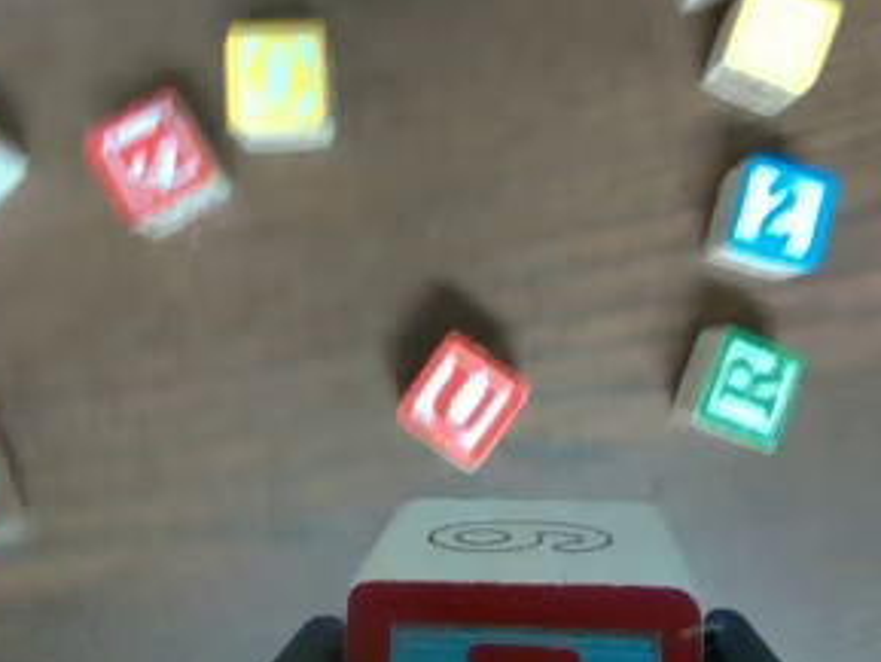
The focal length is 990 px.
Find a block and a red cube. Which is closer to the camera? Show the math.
Block: at (525, 617), depth ≈ 8.1 cm
Red cube: at (470, 395), depth ≈ 30.1 cm
Depths: 8.1 < 30.1
Closer: block
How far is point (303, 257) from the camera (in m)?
0.329
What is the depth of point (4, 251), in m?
0.322
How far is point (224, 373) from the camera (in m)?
0.326
